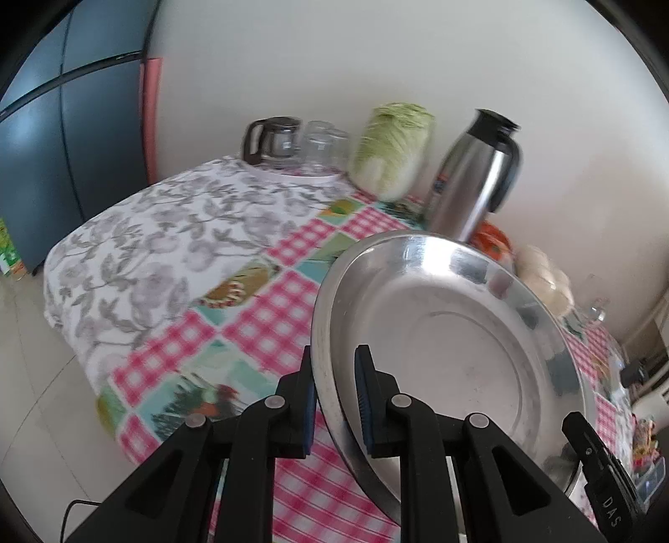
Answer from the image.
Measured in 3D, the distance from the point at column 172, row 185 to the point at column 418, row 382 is 53.6 centimeters.
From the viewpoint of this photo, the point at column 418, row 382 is 14.8 centimeters away.
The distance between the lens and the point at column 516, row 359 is 17.4 centimeters.
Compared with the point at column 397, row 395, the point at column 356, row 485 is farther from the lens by 8.9 centimeters.
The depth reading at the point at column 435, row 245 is 19.5 centimeters.
